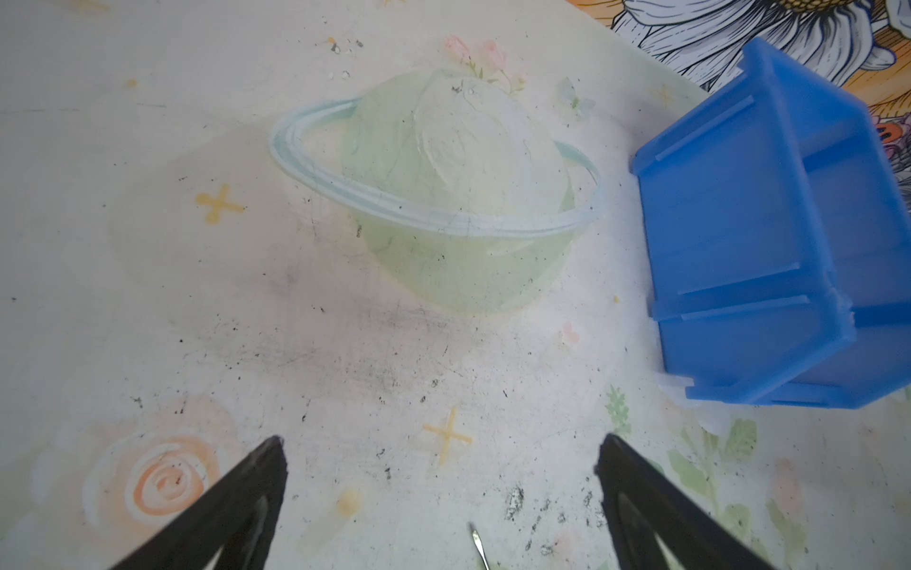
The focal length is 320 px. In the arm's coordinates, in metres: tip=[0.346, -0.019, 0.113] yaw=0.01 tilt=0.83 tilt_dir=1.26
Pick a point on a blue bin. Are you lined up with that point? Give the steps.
Blue bin: at (779, 224)
Spot straight below the gripper: (383, 424)
Error right in the picture: about 0.227 m
Error up in the picture: about 0.109 m
Picture right, in the arm's axes = (cos(yaw), sin(yaw)) = (cos(0.01), sin(0.01)) = (1.000, 0.010)
Picture up, in the arm's axes = (-sin(yaw), cos(yaw)) = (-0.010, 1.000)
Move = error right * picture right + error up * picture up = 0.227 * (1.000, 0.010) + 0.109 * (-0.010, 1.000) = (0.226, 0.111) m
New position = tip + move = (0.346, -0.019) + (0.226, 0.111) = (0.572, 0.092) m
Length of the move = sqrt(0.226^2 + 0.111^2) = 0.252 m
Lined up (within 0.02 m)? 0.252 >= 0.02, so no
